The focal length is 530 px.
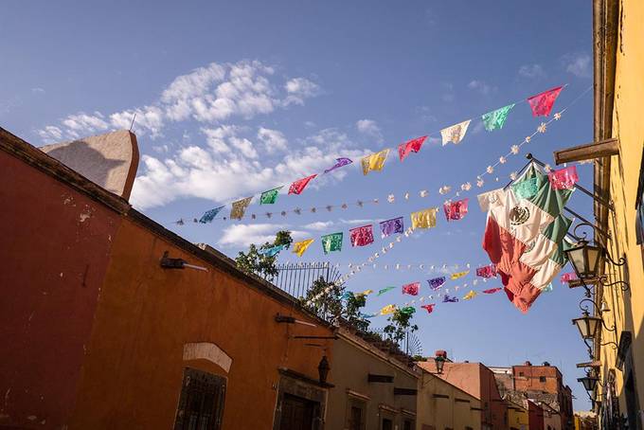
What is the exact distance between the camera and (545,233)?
6.94m

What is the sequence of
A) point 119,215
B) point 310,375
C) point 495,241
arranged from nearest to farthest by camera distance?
point 119,215, point 495,241, point 310,375

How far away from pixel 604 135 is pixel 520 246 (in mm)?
2070

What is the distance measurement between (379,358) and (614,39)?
979 centimetres

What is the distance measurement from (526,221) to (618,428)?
4.12m

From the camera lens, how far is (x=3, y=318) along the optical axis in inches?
185

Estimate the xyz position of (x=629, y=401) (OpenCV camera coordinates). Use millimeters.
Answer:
(4345, 2631, 7492)

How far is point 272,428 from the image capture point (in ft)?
28.8

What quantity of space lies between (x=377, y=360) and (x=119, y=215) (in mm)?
9143

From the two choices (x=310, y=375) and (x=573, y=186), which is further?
(x=310, y=375)

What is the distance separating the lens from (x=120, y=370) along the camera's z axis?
591 cm

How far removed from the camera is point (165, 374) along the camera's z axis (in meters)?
6.56

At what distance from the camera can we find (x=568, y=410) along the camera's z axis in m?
53.3

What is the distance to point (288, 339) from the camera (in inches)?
379

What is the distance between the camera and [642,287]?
5.04 m

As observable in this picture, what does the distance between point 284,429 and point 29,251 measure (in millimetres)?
5859

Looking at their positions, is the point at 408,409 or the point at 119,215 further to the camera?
the point at 408,409

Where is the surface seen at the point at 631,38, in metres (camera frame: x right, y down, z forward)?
(2.80, -1.60, 4.79)

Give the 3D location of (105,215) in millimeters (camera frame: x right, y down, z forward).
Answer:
(-2431, 5, 5953)

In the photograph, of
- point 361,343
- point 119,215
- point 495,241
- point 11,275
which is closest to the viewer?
point 11,275

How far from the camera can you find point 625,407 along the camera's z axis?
26.4 ft

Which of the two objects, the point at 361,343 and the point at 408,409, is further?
the point at 408,409

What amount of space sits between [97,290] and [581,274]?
5.30 metres
